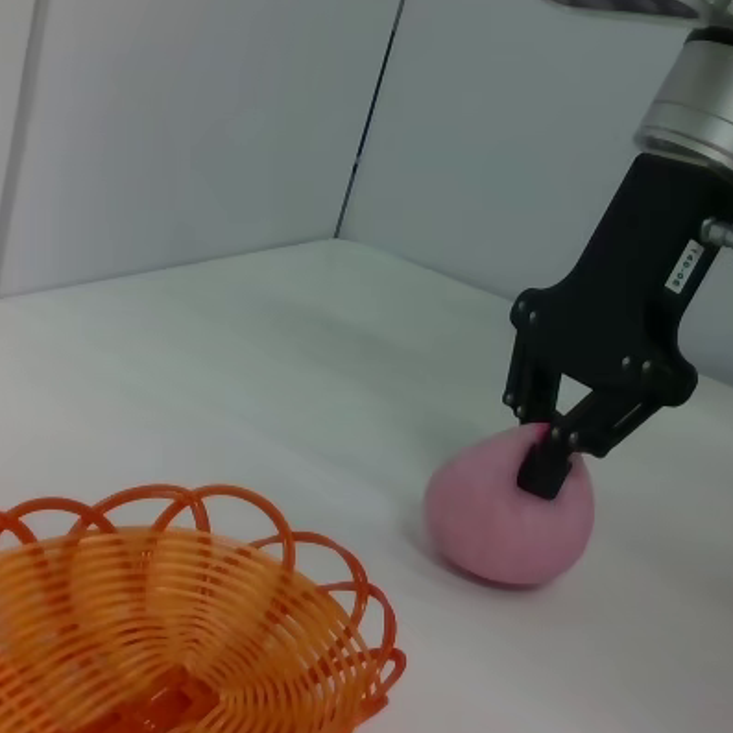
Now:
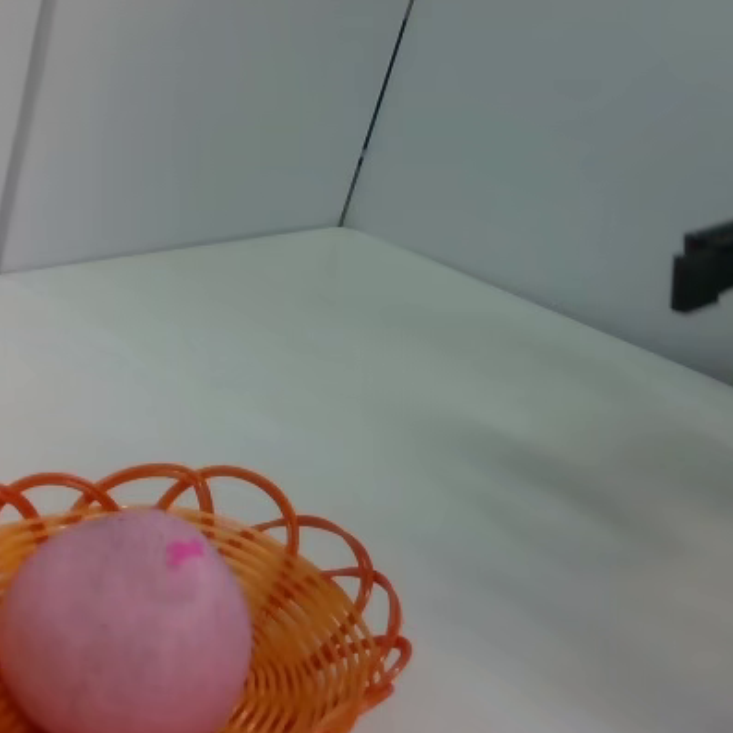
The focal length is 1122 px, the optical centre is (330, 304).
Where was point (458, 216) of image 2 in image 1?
[450, 226]
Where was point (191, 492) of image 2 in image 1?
[187, 511]
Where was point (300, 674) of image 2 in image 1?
[298, 689]
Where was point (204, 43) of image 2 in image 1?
[191, 64]
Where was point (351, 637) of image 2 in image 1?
[348, 651]
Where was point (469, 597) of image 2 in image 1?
[467, 606]
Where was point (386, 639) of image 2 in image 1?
[382, 652]
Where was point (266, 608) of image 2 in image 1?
[264, 624]
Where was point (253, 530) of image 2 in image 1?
[250, 547]
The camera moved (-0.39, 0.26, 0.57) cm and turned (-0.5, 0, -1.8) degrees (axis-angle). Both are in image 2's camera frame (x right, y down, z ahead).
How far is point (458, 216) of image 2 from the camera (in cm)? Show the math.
Same point in image 1: (450, 226)
Lens distortion: small
Corrected for the turn = (450, 226) rotated by (0.5, 0, 1.8) degrees = (453, 220)
Disparity in x = 453 - 458 = -5 px, too small to triangulate
Depth: about 87.0 cm
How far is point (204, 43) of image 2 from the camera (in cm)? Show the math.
Same point in image 1: (191, 64)
Lens distortion: small
Corrected for the turn = (191, 64) rotated by (0.5, 0, 1.8) degrees = (199, 49)
Disparity in y = 49 - 43 = 6 px, too small to triangulate
Depth: about 64.8 cm
